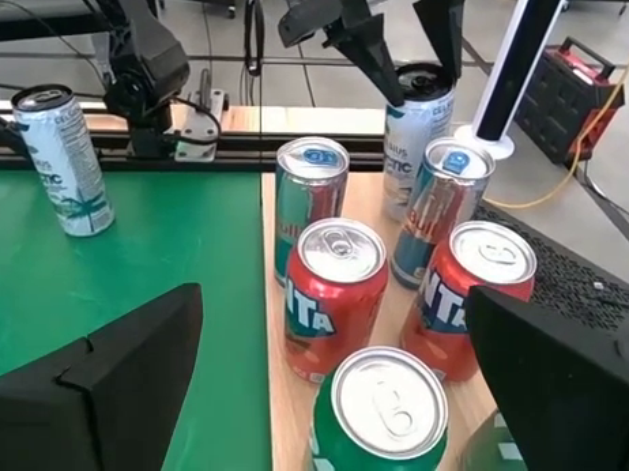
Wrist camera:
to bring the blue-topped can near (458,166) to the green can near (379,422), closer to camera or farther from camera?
Closer.
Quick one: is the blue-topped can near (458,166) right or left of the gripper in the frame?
Right.
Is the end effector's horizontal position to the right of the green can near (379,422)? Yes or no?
No.
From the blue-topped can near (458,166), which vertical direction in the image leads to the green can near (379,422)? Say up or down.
Down.
